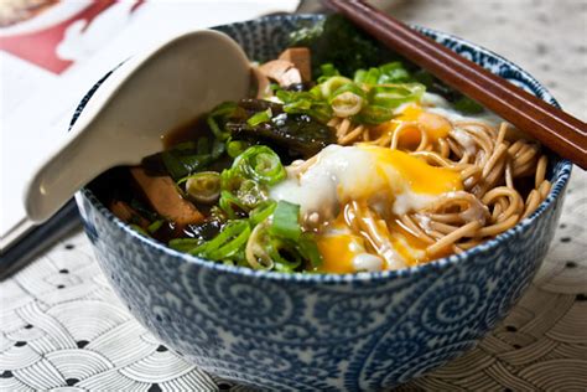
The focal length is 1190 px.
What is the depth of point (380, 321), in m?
0.33
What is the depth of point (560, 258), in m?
0.45
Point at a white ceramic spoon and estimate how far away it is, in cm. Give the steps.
Pixel: (139, 112)
Endpoints: (25, 201), (235, 42)
Apparent size = sqrt((235 - 25)^2 + (201 - 42)^2) = 263 px
True size: about 8.8 cm
Depth = focal length * true size / apparent size = 1190 * 8.8 / 263 = 39.8 cm
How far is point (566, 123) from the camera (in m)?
0.38
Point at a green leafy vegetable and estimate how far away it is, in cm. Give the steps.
Pixel: (341, 46)
Endpoints: (290, 35), (395, 58)
Apparent size = sqrt((395 - 290)^2 + (58 - 35)^2) = 107 px
True size: about 4.3 cm
Depth = focal length * true size / apparent size = 1190 * 4.3 / 107 = 47.8 cm
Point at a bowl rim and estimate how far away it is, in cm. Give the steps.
Pixel: (365, 274)
Endpoints: (113, 222), (570, 166)
Apparent size = sqrt((570 - 113)^2 + (222 - 166)^2) = 460 px
True size: about 13.0 cm
Depth = focal length * true size / apparent size = 1190 * 13.0 / 460 = 33.6 cm
